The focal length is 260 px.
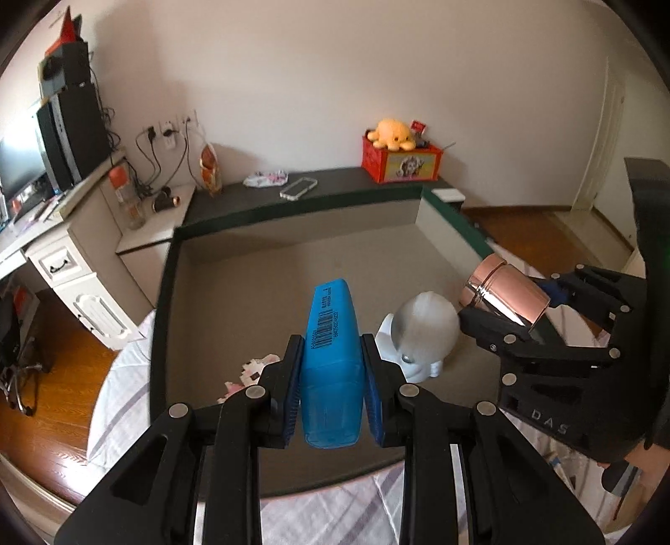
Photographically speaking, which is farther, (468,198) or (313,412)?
(468,198)

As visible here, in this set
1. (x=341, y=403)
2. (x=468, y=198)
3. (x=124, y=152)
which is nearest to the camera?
(x=341, y=403)

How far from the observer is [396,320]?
0.147 metres

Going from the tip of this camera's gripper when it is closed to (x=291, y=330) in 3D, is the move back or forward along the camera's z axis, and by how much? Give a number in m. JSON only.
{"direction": "forward", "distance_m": 0.074}

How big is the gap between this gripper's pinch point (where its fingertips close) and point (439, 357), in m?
0.066

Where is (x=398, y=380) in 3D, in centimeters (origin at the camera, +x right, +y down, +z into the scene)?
(2.4, 3.7, 8.3)

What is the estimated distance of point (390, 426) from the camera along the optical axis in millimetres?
64

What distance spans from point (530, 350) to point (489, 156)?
5.622 ft

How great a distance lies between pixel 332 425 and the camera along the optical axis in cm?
8.4

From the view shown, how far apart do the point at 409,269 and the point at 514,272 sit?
0.419ft

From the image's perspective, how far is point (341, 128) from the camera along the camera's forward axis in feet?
3.353

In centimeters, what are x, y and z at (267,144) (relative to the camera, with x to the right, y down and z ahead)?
(-26.2, -56.4, 99.4)

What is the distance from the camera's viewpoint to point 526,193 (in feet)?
5.239

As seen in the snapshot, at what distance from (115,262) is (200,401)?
916 mm

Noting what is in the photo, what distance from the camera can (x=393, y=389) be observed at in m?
0.078

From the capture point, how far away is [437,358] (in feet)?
0.442

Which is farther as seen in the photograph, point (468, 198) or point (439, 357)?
point (468, 198)

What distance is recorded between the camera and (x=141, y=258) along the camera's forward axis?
2.569 feet

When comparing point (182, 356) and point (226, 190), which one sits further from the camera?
point (226, 190)

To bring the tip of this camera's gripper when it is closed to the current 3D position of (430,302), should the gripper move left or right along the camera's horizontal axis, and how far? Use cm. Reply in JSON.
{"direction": "right", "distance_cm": 5.8}

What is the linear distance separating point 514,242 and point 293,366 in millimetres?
1910

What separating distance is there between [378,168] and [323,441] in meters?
1.087

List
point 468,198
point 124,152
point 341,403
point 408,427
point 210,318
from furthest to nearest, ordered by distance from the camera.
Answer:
point 468,198 → point 124,152 → point 210,318 → point 341,403 → point 408,427

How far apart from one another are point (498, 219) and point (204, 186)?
1955mm

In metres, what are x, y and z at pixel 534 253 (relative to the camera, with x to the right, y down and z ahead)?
(1.460, -0.160, 1.392)

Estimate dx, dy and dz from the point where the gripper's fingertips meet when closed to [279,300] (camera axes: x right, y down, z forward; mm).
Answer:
(-43, -13, 94)

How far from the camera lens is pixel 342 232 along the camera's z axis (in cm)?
28.4
